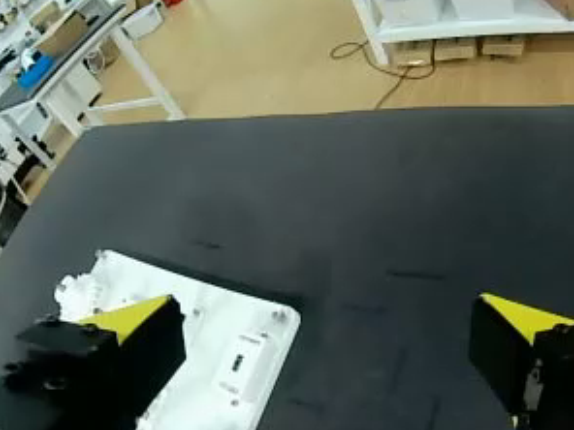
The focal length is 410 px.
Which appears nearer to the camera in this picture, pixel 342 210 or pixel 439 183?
pixel 439 183

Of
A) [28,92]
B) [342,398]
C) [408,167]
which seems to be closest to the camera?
[342,398]

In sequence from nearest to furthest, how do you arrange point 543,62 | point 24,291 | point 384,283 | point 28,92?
1. point 384,283
2. point 24,291
3. point 543,62
4. point 28,92

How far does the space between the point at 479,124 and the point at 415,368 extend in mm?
224

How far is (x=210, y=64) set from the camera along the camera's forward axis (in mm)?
2401

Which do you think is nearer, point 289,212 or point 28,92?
point 289,212

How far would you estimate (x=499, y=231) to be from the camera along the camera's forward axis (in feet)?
0.895

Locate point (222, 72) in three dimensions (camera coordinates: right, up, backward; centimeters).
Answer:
(-39.2, 81.1, -226.1)

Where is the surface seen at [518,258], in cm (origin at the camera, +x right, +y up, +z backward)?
(15.9, -3.5, -25.4)

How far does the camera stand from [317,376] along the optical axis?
0.282 m

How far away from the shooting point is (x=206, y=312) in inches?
14.19

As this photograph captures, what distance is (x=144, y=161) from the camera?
0.599m

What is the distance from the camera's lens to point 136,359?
0.294 feet

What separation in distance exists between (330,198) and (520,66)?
50.79 inches

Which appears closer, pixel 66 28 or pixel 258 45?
pixel 66 28

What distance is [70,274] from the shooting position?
0.517 metres

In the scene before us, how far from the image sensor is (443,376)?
23.8cm

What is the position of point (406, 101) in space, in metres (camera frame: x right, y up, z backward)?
(0.440, 0.420, -1.439)

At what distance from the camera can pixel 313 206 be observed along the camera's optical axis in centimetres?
38.1

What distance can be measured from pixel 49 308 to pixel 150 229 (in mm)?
204

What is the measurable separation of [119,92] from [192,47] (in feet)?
2.449

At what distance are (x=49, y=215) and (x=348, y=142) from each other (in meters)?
0.565

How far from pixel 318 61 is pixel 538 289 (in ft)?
5.983
